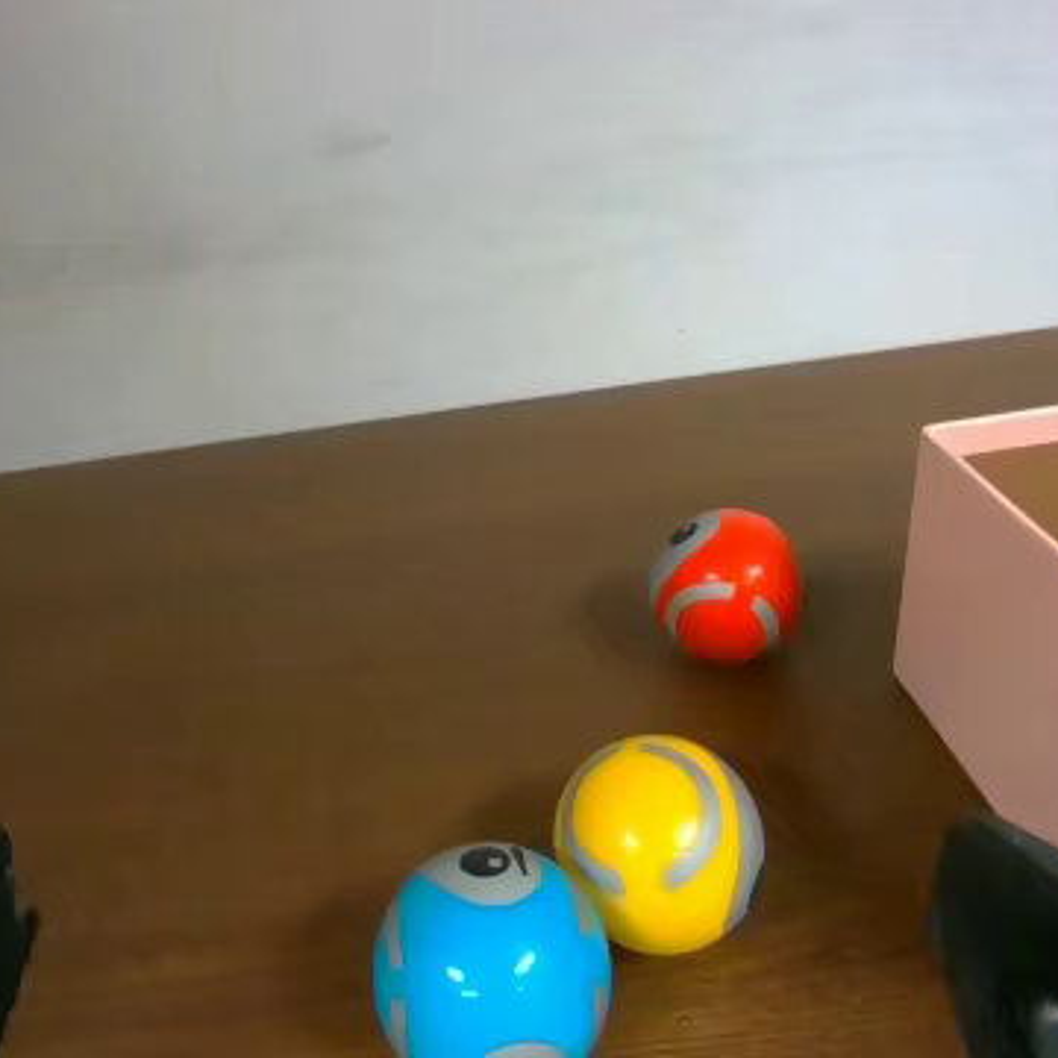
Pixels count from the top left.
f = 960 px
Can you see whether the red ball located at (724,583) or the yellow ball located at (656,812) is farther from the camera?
the red ball
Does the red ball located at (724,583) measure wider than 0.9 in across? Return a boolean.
true
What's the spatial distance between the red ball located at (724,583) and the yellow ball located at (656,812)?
12.1 cm
